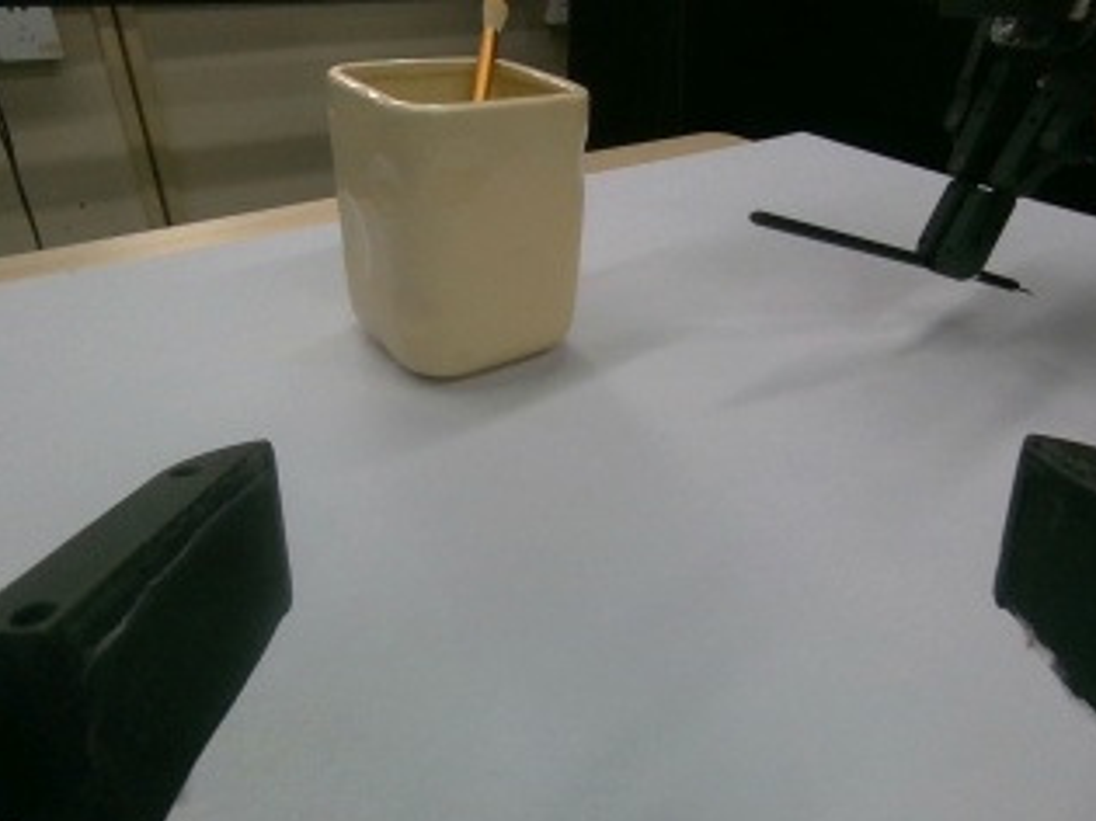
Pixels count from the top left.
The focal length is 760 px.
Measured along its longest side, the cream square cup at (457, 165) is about 14 cm.
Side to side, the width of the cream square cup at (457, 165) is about 9 cm.
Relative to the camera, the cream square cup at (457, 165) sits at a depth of 26 cm.
